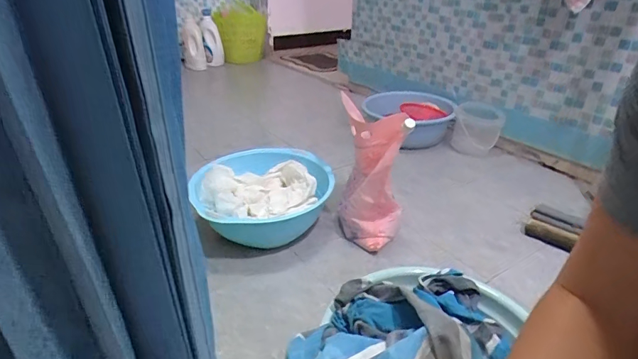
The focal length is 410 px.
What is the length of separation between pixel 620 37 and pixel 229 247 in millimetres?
1152

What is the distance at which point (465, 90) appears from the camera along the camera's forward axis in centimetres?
143.7

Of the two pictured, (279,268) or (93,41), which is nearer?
(93,41)

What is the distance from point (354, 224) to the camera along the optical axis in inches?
37.53

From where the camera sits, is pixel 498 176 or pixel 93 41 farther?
pixel 498 176

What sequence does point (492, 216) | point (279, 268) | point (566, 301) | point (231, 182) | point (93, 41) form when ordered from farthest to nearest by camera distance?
1. point (492, 216)
2. point (231, 182)
3. point (279, 268)
4. point (566, 301)
5. point (93, 41)

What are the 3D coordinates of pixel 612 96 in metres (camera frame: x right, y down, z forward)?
(0.826, -0.233, 1.150)

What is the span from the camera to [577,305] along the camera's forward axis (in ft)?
1.077

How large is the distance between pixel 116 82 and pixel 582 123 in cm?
129.6

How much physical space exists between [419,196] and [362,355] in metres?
0.782

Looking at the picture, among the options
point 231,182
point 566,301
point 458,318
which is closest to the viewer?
point 566,301

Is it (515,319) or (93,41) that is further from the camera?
(515,319)

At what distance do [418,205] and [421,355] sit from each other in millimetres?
726

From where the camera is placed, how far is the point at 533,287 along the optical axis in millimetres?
874

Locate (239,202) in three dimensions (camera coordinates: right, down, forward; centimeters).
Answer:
(-19.6, 5.7, 101.1)

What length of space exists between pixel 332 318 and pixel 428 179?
78.8cm

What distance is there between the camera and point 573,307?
0.330m

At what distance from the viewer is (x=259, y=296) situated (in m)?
0.826

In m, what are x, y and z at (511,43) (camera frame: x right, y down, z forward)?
(0.613, -0.432, 1.296)

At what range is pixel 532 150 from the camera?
132.1 cm

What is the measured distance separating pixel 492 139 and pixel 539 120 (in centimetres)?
15.6

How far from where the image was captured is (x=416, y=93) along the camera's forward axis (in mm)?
1588

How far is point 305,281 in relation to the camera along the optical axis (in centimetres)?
87.1
